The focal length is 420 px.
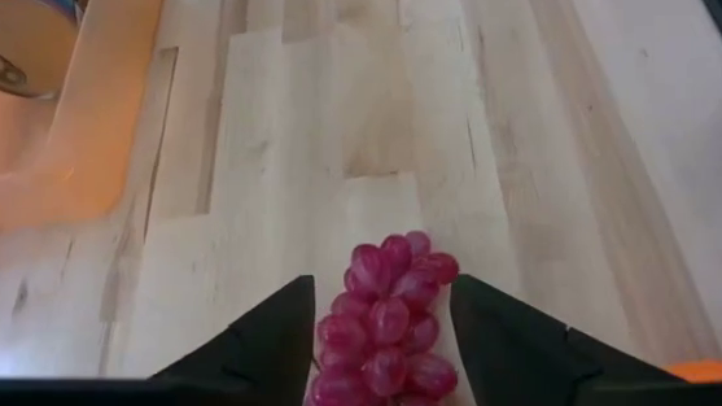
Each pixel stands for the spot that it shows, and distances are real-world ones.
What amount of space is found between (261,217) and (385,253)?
0.320ft

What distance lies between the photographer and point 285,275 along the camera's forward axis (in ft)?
0.774

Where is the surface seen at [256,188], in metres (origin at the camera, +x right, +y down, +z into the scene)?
(-0.067, -0.009, 0.265)

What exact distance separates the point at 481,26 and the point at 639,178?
14.1 cm

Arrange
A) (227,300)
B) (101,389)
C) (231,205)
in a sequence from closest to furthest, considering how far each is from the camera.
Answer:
(101,389) < (227,300) < (231,205)

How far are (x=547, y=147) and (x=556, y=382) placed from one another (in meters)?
0.205

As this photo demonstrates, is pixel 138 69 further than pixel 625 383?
Yes

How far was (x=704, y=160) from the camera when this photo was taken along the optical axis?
0.742 ft

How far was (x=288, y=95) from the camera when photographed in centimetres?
29.4

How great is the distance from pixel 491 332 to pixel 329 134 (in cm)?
20.8

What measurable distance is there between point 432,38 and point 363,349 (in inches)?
8.67

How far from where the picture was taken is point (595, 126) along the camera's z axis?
0.245 meters

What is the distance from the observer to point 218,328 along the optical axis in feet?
0.751

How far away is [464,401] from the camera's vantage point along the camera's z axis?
19.5 cm

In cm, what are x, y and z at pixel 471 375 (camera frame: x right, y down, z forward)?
(2.5, 3.9, 9.4)

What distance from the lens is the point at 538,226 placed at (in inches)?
8.86

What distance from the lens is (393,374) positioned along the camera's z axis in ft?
0.521

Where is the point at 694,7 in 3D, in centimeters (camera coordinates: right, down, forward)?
(20.6, -12.1, 26.9)

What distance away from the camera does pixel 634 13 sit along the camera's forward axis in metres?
0.275

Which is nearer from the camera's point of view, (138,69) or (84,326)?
(84,326)

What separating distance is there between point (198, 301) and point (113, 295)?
0.059m

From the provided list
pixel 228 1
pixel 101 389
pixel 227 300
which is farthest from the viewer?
pixel 228 1

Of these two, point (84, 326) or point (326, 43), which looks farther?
point (326, 43)
